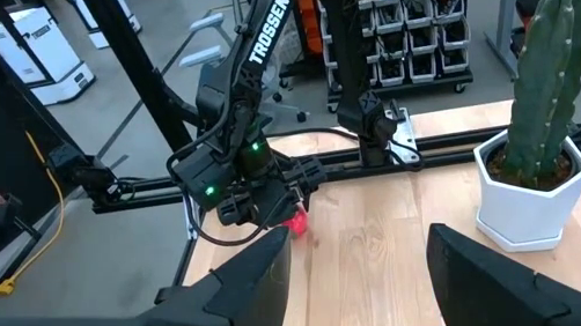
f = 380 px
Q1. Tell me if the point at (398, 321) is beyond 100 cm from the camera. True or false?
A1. False

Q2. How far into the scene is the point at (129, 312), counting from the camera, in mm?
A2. 1674 mm or so.

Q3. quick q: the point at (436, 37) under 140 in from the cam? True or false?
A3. True

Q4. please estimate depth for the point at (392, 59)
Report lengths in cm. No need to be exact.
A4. Maybe 220 cm.

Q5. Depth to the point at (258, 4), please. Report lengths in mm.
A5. Looks like 478 mm.

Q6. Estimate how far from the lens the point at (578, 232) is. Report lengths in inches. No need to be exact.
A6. Depth: 21 in.

